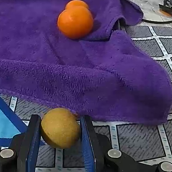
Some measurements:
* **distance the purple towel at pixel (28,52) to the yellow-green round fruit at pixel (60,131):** 11.6 cm
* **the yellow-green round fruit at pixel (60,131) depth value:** 10.3 cm
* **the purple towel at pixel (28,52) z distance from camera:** 19.6 cm
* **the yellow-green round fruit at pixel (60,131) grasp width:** 2.5 cm
